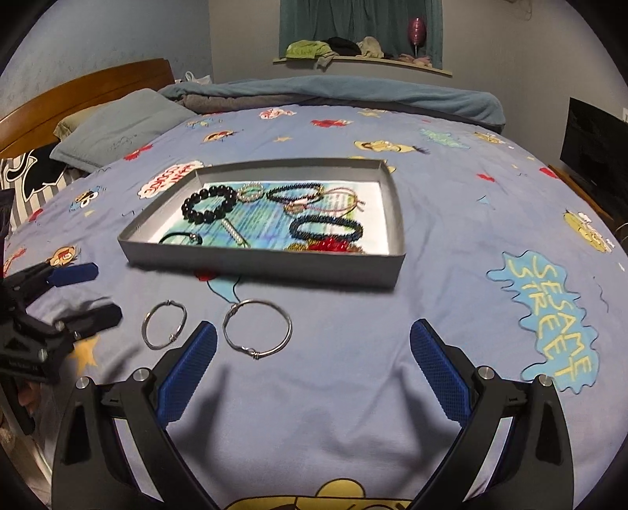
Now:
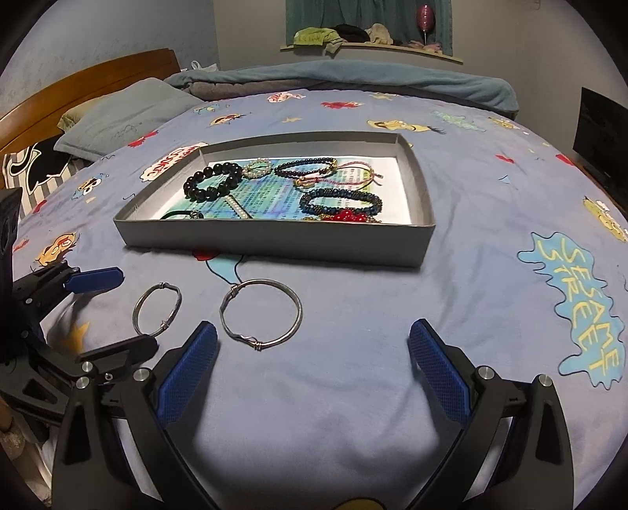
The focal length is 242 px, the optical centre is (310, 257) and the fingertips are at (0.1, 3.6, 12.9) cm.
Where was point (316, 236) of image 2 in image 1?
[303, 263]
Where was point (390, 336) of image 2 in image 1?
[367, 347]
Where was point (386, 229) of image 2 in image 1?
[363, 258]
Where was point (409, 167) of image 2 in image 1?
[389, 194]
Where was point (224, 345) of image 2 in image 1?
[226, 355]
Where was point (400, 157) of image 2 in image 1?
[382, 183]
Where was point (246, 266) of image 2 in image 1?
[243, 287]
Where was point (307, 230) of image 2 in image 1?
[295, 258]
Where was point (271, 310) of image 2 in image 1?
[266, 326]
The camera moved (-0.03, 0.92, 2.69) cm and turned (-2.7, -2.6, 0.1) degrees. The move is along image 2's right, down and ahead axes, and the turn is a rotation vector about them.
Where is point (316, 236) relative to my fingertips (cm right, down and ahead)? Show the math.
Match in image 1: (303, 263)
Lens distortion: small
Without the rotation = (303, 263) rotated by (2.7, 2.6, -0.1) degrees = (314, 252)
Disparity in y = 252 - 236 = 16 px
Pixels from centre = 252 - 257 = -5 px
Depth = (focal length * move down - pixels from centre * move ahead) / disparity = (242 * 0.92 - (-5) * 2.69) / 16 = (222.64 - (-13.45)) / 16 = 236.09 / 16 = 14.8 cm
Right of the camera = (x - centre x) * depth / focal length = (316 - 310) * 14.8 / 242 = 0.4 cm
Down from the camera = (y - centre y) * depth / focal length = (236 - 257) * 14.8 / 242 = -1.3 cm
From the fingertips = (right, down, depth) - fingertips = (0.4, -1.3, 14.8) - (0.1, 3.6, 12.9) = (0.3, -4.9, 1.9) cm
Between the fingers? no
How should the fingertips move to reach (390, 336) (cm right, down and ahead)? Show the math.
Match in image 1: (367, 347)
Lens distortion: too large to triangulate
Estimated depth: about 11.8 cm
Right of the camera: about 4.2 cm
Down from the camera: about 4.2 cm
From the fingertips = (right, down, depth) - fingertips = (4.2, 4.2, 11.8) - (0.1, 3.6, 12.9) = (4.1, 0.6, -1.1) cm
Between the fingers? maybe
